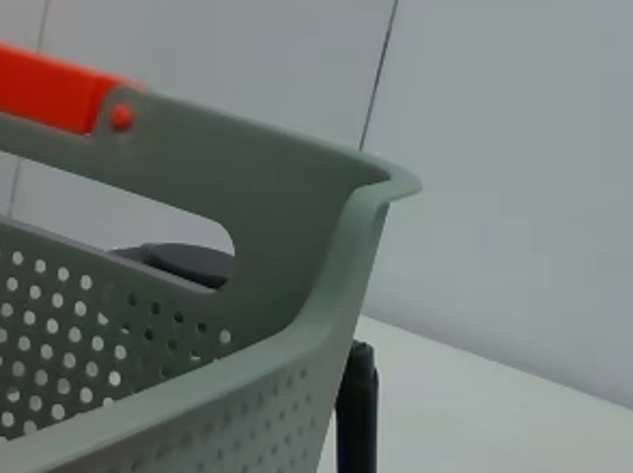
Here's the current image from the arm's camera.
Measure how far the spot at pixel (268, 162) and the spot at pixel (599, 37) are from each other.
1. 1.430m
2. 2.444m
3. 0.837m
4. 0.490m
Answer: 4.
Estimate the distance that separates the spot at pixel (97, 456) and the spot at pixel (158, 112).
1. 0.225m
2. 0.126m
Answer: 1.
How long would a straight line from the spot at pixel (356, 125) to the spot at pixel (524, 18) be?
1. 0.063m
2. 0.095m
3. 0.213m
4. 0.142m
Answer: 4.
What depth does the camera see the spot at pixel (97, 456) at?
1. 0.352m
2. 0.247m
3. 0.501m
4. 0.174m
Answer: 2.
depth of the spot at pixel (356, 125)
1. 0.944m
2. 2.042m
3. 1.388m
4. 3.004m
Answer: 1.
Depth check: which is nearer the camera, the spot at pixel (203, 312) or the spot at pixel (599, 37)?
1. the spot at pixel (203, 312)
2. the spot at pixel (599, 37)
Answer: 1.
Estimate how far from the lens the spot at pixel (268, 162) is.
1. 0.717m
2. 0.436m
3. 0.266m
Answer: 2.
